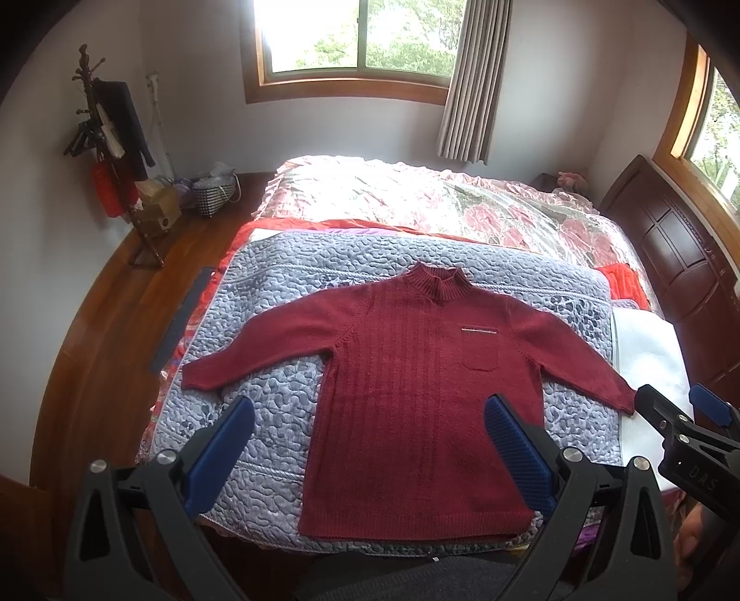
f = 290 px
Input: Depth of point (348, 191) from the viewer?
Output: 126.5 cm.
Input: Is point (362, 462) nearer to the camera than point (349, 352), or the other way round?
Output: Point (362, 462).
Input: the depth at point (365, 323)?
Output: 62.6 cm.
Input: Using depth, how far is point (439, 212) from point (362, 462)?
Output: 109.7 cm.
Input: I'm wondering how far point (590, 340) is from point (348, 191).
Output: 117.0 cm.
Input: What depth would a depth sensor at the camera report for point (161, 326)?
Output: 135.9 cm.
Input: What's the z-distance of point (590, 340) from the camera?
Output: 60.0 cm.
